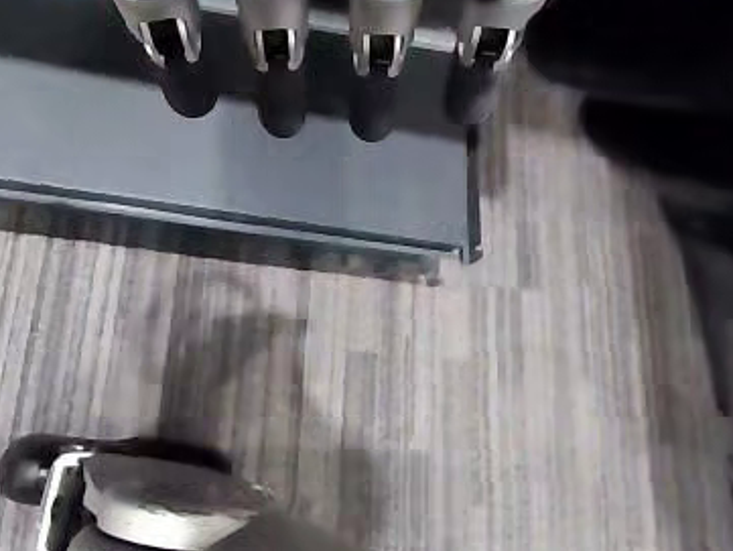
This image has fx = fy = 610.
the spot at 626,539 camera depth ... 0.67m
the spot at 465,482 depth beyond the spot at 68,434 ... 0.10m
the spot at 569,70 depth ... 0.08m
